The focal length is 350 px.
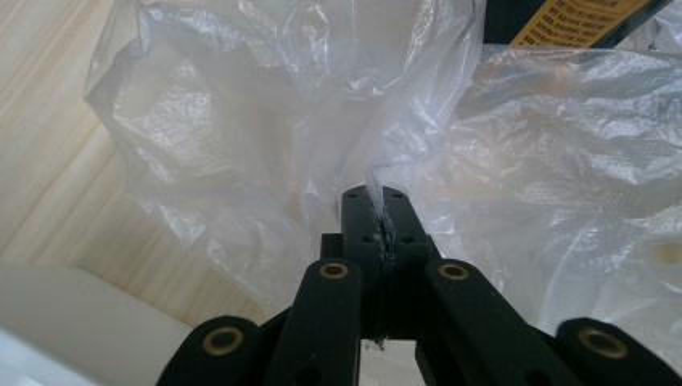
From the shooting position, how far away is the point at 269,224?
0.134 meters

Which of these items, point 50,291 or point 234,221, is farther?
point 234,221

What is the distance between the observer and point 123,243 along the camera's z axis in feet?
0.490

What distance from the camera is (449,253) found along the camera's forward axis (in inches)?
5.29

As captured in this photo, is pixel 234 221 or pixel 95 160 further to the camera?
pixel 95 160

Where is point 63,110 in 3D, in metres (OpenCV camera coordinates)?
(-0.128, -0.038, 0.159)

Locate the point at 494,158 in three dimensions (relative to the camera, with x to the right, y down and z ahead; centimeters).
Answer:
(6.4, -1.5, 14.5)

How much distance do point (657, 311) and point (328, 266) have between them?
0.459ft

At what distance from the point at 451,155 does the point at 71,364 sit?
0.442ft

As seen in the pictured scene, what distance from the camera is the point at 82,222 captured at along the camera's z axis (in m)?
0.150

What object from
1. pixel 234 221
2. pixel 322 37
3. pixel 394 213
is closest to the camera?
pixel 394 213

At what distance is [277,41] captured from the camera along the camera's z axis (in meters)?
0.154

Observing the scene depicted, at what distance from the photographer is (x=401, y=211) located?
9.3 centimetres

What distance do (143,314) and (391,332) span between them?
0.100 m

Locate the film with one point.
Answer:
(378, 211)

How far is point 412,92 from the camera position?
5.42 inches

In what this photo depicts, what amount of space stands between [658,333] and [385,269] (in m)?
0.126

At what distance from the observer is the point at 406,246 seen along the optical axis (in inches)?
3.05
